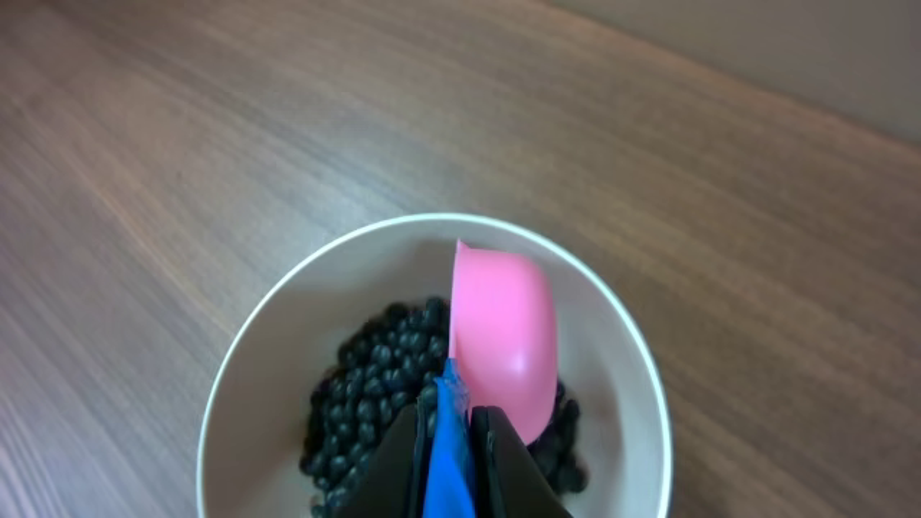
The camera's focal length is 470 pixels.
Query: Give the lateral move that would center the gripper on the bowl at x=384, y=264. Answer in a sentence.
Result: Relative to the jaws, the side-to-side position of the bowl is 1.3 inches to the left.
Query: How far must you still advance to be level with the bowl? Answer in a sentence.
Result: For the fingertips to be even with the bowl, the arm must advance 5.0 inches.
